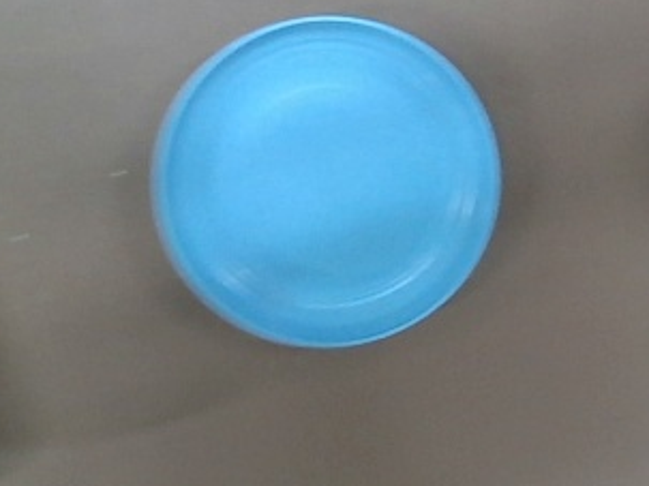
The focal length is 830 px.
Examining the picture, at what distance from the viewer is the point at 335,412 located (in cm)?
55.7

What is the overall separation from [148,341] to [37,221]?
100 millimetres

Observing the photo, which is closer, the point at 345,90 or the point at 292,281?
the point at 345,90

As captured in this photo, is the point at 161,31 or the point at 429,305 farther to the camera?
the point at 429,305

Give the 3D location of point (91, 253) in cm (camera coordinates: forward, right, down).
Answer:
(51.8, -14.2, 0.6)

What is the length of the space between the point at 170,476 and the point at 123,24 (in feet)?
0.966

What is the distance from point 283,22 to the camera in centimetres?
45.7

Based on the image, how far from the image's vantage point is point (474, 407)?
56.0 cm

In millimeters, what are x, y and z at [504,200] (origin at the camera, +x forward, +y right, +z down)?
(517, 114, -27)

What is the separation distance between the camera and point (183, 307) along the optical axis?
0.531m

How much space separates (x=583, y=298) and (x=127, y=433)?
31.3 cm

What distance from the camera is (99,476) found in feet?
1.852

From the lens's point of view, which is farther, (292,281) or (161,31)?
(292,281)

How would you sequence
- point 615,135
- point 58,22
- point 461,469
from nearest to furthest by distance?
point 58,22
point 615,135
point 461,469

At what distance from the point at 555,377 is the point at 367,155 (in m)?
0.203

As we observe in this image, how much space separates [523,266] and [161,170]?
0.234m

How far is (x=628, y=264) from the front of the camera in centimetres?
53.3

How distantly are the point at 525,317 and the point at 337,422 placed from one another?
144 millimetres

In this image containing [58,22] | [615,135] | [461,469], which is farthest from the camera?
[461,469]

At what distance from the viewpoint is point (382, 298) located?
1.714 ft

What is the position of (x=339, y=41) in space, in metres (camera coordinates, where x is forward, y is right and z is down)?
(0.471, 0.009, -0.114)

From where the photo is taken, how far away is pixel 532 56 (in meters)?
0.490

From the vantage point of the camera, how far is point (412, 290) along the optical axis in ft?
1.703
